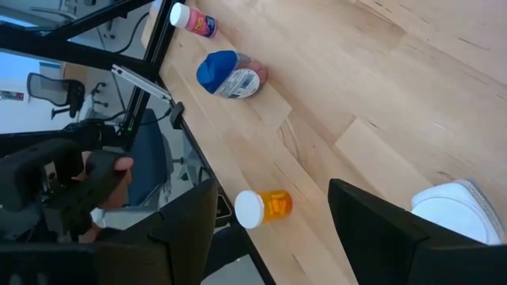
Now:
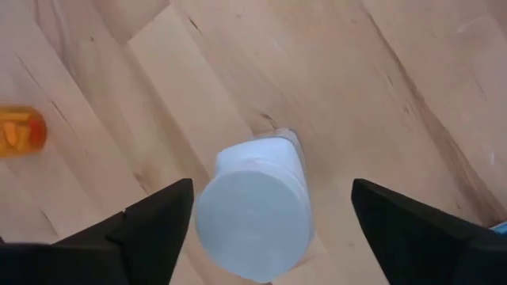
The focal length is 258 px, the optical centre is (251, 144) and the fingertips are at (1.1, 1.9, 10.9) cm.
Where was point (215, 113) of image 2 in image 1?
[401, 176]
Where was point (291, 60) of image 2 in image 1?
[454, 132]
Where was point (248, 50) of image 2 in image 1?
[417, 133]
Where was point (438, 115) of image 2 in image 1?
out of view
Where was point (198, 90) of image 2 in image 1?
[386, 164]
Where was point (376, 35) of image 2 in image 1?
out of view
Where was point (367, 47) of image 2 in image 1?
out of view
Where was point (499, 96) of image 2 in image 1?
out of view
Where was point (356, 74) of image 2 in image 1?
out of view
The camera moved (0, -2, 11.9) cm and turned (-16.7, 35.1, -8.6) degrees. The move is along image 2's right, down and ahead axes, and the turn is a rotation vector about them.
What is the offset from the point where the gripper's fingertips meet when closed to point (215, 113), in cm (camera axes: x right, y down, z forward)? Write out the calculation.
Match in image 1: (401, 176)
Lens distortion: small, but there's too little parallax to triangulate reliably
Estimated depth ≈ 16.9 cm
Right of the camera = (x - centre x) · depth / focal length = (215 - 251) · 16.9 / 258 = -2.4 cm
Down from the camera = (y - centre y) · depth / focal length = (113 - 144) · 16.9 / 258 = -2.0 cm
From the fingertips = (right, down, depth) - fingertips = (-2.4, -2.0, 16.9) - (1.1, 1.9, 10.9) = (-3.5, -3.9, 6.0) cm
Would closing now pinch that exact spot? no
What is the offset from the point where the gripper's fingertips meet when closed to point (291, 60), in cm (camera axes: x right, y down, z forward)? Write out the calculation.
Match in image 1: (454, 132)
Lens distortion: small, but there's too little parallax to triangulate reliably
Estimated depth ≈ 15.5 cm
Right of the camera = (x - centre x) · depth / focal length = (291 - 251) · 15.5 / 258 = 2.4 cm
Down from the camera = (y - centre y) · depth / focal length = (60 - 144) · 15.5 / 258 = -5.0 cm
From the fingertips = (right, down, depth) - fingertips = (2.4, -5.0, 15.5) - (1.1, 1.9, 10.9) = (1.3, -6.9, 4.6) cm
Would closing now pinch that exact spot? no
